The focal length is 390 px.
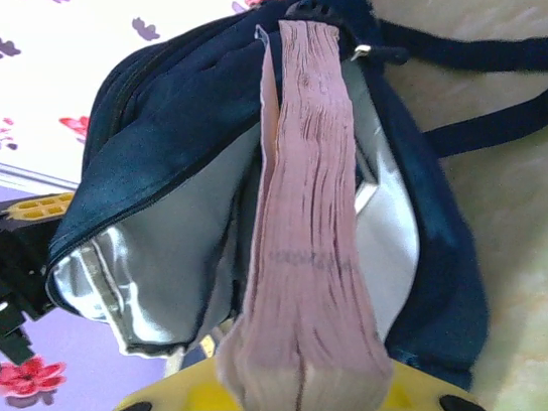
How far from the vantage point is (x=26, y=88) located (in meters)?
0.655

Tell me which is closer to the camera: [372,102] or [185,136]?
[185,136]

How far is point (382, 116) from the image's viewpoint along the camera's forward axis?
26.0 centimetres

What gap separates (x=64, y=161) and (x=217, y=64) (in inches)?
28.05

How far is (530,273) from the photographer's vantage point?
0.244m

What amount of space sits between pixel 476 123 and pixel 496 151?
1.02 inches

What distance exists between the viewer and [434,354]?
0.765 feet

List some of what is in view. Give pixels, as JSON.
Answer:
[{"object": "book", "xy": [304, 211]}]

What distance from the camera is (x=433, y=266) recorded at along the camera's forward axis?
9.17 inches

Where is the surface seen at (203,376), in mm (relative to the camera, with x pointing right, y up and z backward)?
(-13, -32, -73)

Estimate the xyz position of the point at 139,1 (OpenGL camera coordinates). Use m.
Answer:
(-0.182, 0.277, -0.530)

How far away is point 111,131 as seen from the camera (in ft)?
0.769

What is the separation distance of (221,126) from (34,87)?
0.600 meters

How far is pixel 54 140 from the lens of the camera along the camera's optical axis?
2.506ft

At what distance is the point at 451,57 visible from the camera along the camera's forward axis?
33.9 centimetres

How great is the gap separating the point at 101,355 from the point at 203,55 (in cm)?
72.8

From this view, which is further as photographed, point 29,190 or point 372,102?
point 29,190

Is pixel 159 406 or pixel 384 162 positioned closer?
pixel 159 406
